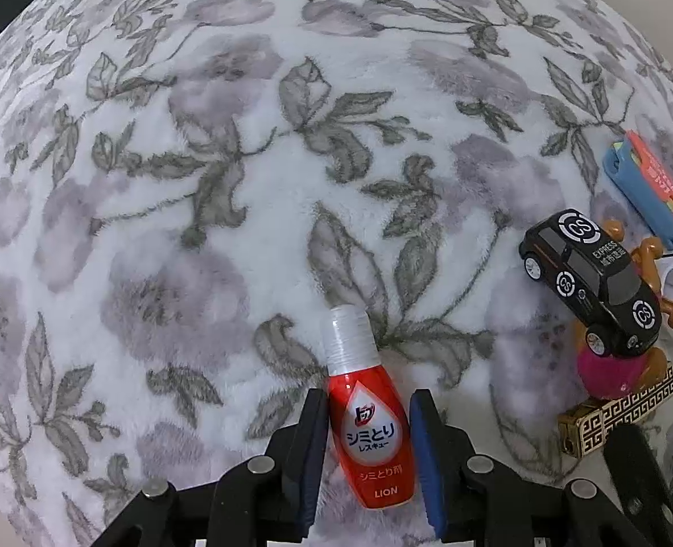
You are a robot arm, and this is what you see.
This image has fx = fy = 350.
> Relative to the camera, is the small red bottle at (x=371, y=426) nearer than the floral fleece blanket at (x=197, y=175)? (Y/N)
Y.
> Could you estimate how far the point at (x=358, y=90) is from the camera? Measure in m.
Approx. 0.158 m.
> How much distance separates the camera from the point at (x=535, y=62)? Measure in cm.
Approx. 17.1 cm.
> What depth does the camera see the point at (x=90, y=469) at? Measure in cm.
Approx. 11.8 cm.
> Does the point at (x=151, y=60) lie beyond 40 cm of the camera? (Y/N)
N.
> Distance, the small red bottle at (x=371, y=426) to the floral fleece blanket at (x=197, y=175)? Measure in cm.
Approx. 12.9 cm.
